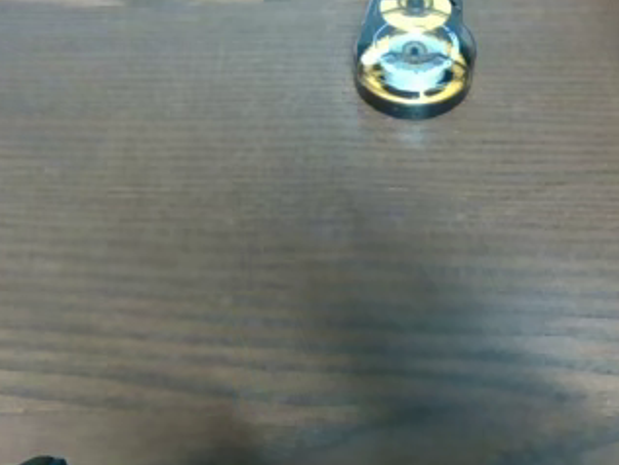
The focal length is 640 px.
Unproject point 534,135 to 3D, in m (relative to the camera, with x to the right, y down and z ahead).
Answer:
(0.084, -0.036, 0.233)

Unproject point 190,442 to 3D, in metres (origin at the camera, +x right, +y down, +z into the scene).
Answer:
(-0.034, 0.061, 0.184)

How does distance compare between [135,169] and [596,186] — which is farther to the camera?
[135,169]

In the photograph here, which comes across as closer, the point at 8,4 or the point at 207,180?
the point at 207,180

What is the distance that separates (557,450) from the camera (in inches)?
6.77

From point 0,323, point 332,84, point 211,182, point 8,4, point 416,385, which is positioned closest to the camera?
point 416,385

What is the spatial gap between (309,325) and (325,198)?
0.160ft

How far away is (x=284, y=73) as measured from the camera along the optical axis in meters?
0.261

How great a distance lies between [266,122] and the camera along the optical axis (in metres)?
0.247

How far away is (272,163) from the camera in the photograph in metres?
0.236

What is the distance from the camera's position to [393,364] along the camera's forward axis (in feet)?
0.625

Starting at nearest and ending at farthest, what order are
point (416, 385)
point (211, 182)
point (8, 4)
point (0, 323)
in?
point (416, 385)
point (0, 323)
point (211, 182)
point (8, 4)

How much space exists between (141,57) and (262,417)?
16.3cm

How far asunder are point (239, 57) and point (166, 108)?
0.038 meters

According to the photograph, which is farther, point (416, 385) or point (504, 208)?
point (504, 208)

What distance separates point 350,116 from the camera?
24.5cm

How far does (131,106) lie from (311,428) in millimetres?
147

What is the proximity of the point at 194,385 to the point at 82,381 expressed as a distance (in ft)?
0.113

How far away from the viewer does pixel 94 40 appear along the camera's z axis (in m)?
0.280

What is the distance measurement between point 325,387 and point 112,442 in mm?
64

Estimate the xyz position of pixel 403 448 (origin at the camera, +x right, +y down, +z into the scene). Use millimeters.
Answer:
(27, 62, 177)

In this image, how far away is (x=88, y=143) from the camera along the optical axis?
0.249m

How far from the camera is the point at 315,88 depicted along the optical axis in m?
0.255
